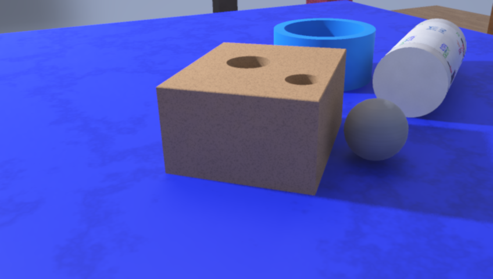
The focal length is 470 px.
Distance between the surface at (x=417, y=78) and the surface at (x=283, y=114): 15 cm
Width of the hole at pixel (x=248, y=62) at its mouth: 3 cm
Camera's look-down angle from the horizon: 25°
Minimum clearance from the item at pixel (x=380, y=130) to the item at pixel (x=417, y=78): 6 cm
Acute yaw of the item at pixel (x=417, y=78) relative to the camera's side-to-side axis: 61°
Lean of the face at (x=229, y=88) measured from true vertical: 90°
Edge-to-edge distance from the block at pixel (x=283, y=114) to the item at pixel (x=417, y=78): 3 cm
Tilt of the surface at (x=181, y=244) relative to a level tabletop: 0°
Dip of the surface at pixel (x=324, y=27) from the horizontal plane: 90°
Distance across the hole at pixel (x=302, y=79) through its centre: 2 cm
